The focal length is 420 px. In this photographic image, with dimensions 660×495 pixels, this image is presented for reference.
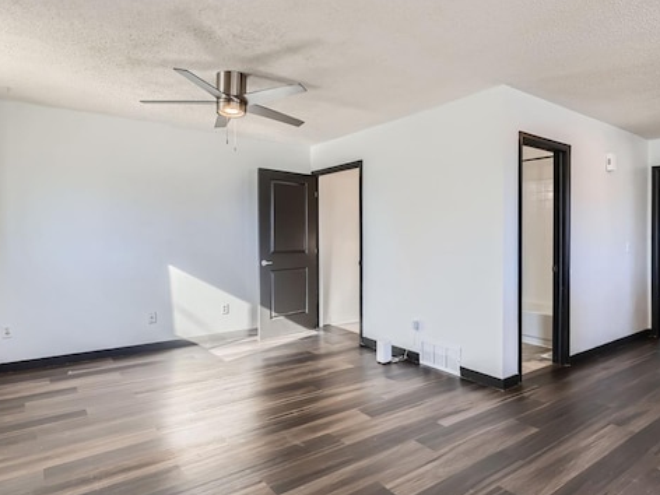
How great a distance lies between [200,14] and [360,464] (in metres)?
2.65

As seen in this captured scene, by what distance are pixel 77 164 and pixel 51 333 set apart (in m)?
1.70

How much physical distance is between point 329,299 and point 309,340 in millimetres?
987

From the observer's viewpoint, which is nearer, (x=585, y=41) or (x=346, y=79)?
(x=585, y=41)

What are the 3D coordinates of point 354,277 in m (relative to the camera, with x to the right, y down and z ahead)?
(0.36, 0.44, 6.28)

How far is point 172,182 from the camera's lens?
4.75 meters

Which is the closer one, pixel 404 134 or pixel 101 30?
pixel 101 30

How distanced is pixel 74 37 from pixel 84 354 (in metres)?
3.07

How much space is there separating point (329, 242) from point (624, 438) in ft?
13.3

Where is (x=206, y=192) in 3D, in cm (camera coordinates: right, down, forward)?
(-148, -66, 498)

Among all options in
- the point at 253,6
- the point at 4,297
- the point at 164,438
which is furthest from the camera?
the point at 4,297

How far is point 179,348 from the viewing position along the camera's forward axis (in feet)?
15.5

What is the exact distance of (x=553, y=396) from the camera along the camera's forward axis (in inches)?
132

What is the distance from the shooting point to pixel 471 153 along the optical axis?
3662 millimetres

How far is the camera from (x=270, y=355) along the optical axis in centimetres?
448

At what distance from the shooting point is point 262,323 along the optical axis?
16.9ft

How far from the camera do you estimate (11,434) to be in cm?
269

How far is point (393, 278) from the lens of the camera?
14.8ft

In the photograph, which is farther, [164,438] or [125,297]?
[125,297]

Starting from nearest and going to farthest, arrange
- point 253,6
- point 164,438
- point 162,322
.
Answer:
1. point 253,6
2. point 164,438
3. point 162,322

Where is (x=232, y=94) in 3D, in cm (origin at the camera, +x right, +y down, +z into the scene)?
(-70, -110, 300)

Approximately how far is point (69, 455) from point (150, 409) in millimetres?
685

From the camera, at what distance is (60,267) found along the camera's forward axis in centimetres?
413
